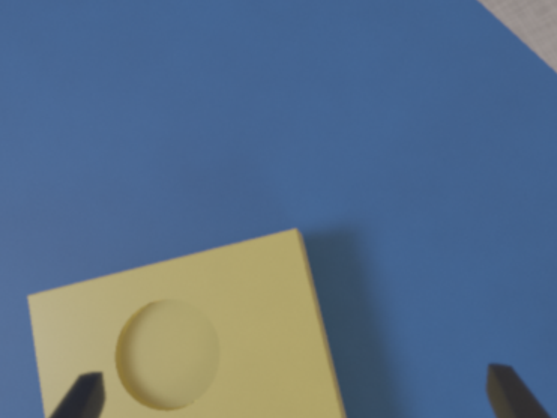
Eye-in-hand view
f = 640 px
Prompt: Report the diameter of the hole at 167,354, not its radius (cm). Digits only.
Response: 4.1

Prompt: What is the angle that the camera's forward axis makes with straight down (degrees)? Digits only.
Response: 9

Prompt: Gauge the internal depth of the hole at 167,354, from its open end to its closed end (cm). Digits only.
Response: 0.7

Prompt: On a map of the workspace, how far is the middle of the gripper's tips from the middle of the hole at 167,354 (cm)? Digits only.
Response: 5.8

